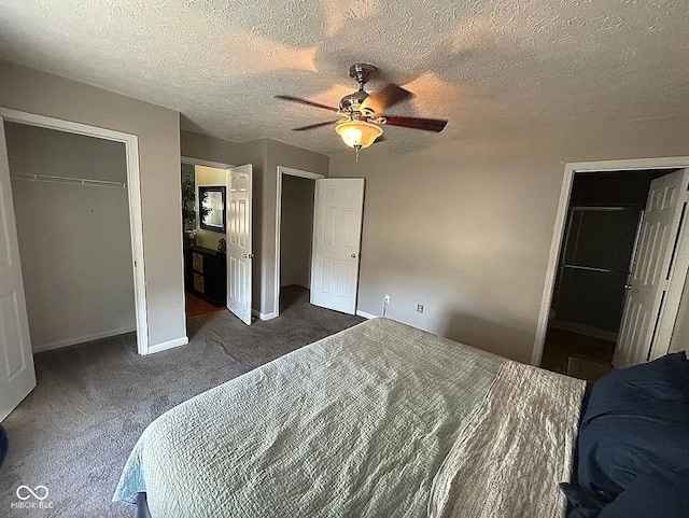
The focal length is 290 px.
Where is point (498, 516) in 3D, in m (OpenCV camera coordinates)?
(0.46, 0.76, 0.87)

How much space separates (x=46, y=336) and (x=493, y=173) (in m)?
4.74

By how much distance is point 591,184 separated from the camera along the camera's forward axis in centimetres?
404

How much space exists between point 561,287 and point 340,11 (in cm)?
461

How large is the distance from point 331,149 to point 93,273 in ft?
10.1

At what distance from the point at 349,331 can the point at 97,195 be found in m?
2.91

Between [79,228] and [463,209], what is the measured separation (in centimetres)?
401

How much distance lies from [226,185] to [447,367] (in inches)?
148

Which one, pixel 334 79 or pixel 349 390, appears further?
pixel 334 79

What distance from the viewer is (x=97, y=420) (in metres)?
1.97

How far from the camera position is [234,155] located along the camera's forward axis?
389cm

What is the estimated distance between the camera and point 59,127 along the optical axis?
86.8 inches

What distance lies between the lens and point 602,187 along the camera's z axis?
3.98 m

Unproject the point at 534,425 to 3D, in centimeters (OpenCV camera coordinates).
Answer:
(83, 72, 128)

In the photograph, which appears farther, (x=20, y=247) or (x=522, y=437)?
(x=20, y=247)

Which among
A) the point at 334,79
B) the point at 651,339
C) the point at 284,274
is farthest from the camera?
the point at 284,274

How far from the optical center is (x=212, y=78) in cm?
199

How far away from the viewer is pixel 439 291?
11.8 ft

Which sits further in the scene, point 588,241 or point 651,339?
point 588,241

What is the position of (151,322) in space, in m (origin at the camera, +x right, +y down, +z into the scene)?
(-1.87, 0.62, 2.85)

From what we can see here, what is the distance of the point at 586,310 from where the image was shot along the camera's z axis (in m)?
4.07

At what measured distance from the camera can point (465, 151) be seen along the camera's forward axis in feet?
10.7

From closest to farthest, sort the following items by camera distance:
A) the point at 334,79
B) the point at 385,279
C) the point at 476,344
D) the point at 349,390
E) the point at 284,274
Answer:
1. the point at 349,390
2. the point at 334,79
3. the point at 476,344
4. the point at 385,279
5. the point at 284,274
